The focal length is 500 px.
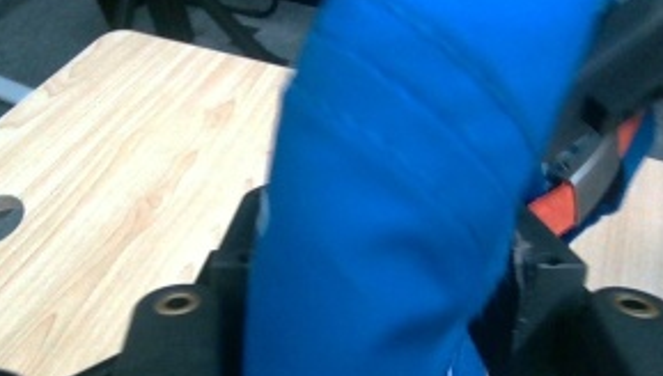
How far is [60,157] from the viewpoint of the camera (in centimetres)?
41.6

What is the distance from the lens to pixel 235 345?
0.272ft

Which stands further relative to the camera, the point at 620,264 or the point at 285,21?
the point at 285,21

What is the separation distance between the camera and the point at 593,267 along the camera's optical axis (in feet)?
1.081

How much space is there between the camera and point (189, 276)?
33.7cm

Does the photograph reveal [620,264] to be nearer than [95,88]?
Yes

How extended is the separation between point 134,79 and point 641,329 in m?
0.489

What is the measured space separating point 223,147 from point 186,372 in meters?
0.364

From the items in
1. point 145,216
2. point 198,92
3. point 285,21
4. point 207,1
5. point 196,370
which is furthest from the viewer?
point 285,21

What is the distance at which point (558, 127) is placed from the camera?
0.079 metres

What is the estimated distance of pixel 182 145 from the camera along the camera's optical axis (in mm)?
420

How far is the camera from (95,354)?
0.303 m

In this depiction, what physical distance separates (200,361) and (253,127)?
37.6 cm

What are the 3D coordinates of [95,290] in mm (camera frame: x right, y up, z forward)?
(-160, -69, 332)

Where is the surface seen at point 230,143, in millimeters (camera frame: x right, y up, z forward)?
(-85, 37, 420)

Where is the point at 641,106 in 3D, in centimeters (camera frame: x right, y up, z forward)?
(4.9, 1.3, 7.9)

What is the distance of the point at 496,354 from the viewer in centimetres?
8.8

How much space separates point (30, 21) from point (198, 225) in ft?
5.743

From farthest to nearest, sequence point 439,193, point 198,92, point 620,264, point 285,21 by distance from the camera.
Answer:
1. point 285,21
2. point 198,92
3. point 620,264
4. point 439,193

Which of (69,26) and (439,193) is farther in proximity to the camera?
(69,26)

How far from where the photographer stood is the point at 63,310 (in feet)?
1.060

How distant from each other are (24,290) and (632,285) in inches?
15.91

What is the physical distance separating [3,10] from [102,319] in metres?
1.911
